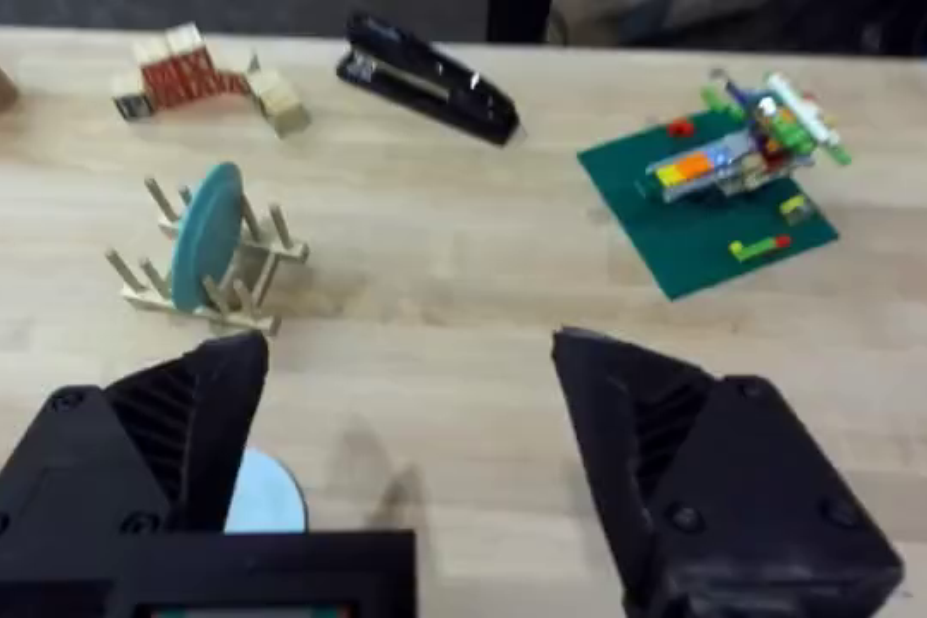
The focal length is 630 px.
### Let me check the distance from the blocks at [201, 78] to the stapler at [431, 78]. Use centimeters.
21

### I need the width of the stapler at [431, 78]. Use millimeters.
56

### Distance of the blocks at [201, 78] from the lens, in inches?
23

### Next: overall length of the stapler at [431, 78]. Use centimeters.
17

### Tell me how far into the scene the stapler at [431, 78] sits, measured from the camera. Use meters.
0.56

